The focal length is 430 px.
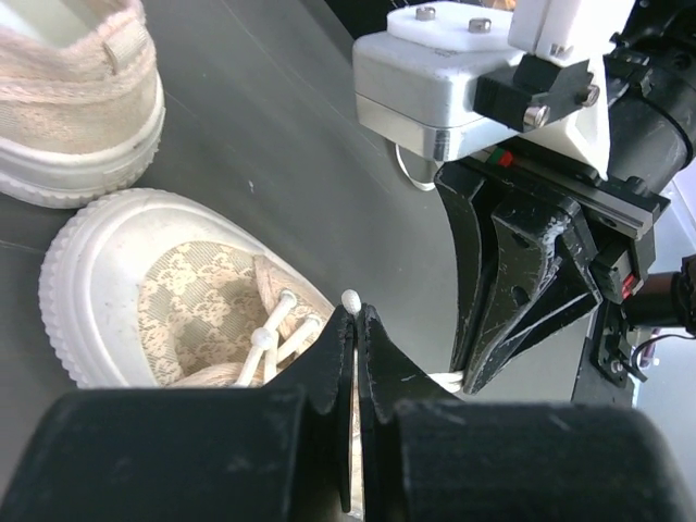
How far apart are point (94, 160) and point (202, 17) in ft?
0.429

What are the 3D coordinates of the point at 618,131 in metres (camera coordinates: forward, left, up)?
(0.156, -0.098, 0.048)

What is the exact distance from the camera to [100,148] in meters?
0.158

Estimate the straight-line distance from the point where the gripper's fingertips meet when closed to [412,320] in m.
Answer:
0.168

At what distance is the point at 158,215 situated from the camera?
166 mm

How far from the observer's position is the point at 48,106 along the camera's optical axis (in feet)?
0.440

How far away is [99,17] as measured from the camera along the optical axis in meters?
0.130

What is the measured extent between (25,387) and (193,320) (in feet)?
0.236

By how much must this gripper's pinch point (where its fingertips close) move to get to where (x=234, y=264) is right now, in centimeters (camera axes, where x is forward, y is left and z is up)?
(3.5, 5.3, 1.8)

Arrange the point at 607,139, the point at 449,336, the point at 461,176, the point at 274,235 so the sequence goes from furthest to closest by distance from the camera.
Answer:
the point at 449,336 > the point at 274,235 > the point at 461,176 > the point at 607,139

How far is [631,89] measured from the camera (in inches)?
6.18

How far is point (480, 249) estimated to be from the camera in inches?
6.80

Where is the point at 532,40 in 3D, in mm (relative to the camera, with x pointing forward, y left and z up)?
(93, -39, 49)

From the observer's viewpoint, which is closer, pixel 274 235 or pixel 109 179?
pixel 109 179

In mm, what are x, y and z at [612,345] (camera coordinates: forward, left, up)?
(472, -291, -94)

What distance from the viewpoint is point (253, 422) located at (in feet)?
0.107

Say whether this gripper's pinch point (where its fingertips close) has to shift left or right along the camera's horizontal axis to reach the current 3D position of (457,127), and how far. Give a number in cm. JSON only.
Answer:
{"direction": "right", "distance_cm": 2.3}

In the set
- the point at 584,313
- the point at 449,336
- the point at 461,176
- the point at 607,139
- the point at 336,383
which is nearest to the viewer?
the point at 336,383

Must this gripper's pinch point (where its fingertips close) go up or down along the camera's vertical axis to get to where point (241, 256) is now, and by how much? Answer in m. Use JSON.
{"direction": "up", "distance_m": 0.022}

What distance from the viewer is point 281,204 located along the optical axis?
0.842ft

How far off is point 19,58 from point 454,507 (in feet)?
0.525

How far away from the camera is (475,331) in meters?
0.201

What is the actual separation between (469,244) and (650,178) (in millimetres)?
70

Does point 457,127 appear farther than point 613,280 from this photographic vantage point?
No

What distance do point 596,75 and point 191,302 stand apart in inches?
6.42

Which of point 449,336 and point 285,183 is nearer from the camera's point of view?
point 285,183
